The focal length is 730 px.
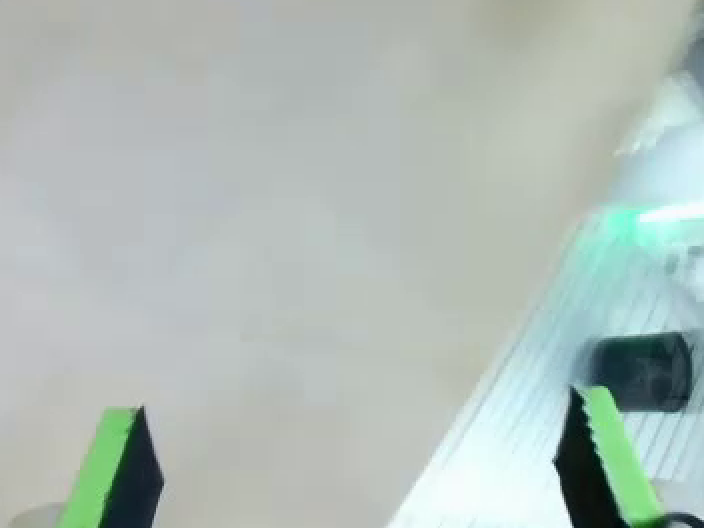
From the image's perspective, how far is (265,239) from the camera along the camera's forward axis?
40.2 cm

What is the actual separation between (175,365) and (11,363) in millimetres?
86

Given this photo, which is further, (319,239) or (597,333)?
(597,333)

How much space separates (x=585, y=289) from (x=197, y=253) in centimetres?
46.7

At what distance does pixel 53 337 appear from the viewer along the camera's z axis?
1.118 ft

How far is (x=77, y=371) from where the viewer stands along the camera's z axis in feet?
1.13

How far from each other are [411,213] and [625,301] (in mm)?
398

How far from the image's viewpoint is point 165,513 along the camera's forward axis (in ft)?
1.18

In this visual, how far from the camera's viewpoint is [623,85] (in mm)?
565

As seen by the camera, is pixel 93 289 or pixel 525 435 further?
pixel 525 435

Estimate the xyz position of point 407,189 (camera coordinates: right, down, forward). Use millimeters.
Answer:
(35, -47, 451)

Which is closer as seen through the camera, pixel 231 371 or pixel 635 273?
pixel 231 371

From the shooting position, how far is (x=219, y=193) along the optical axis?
39.1 centimetres

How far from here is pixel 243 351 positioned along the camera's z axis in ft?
1.28

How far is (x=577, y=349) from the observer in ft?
2.32

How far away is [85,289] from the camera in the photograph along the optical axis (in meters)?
0.35

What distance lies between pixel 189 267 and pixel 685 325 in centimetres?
63.2

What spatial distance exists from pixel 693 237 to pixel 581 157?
29.5cm

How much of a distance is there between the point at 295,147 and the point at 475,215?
13.4cm

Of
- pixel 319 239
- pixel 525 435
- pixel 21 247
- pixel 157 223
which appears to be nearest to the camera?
pixel 21 247

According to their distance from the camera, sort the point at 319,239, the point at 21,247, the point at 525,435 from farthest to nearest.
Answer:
1. the point at 525,435
2. the point at 319,239
3. the point at 21,247

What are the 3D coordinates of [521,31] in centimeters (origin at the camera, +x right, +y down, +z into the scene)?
(12.8, -17.3, 51.3)

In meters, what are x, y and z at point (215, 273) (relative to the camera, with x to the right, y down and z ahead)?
(-0.074, 0.005, 0.386)
